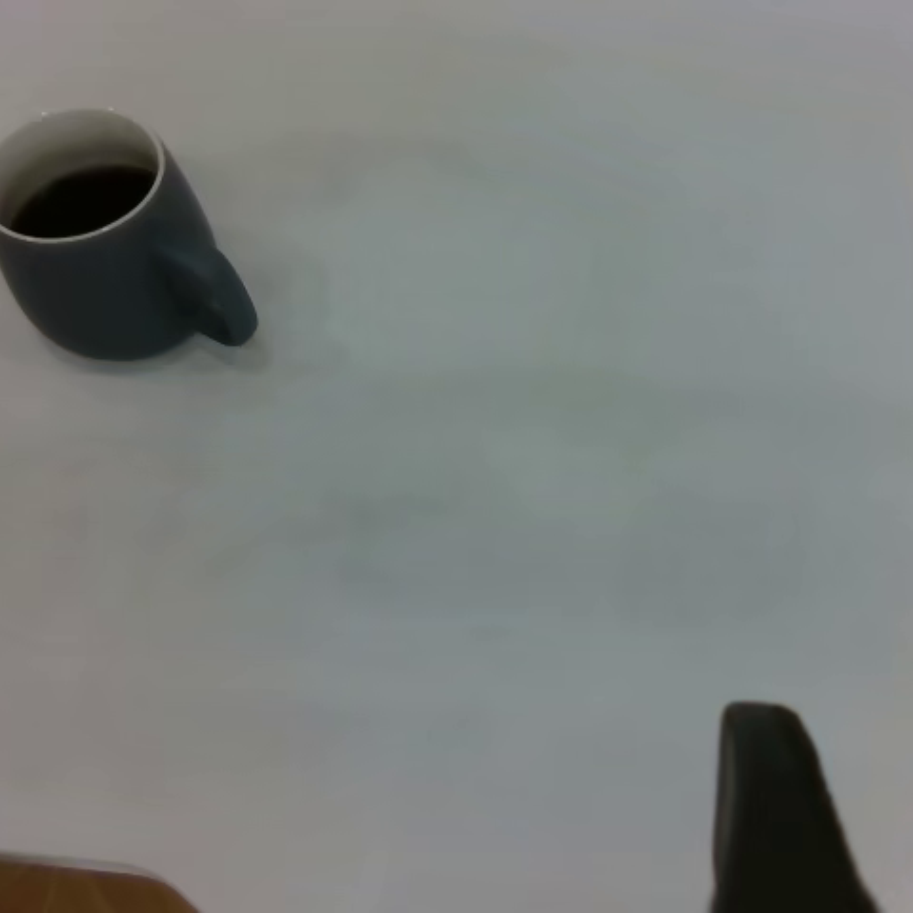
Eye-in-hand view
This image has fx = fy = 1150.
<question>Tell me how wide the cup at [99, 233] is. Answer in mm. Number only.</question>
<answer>97</answer>
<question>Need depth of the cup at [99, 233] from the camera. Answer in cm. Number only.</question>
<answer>50.3</answer>
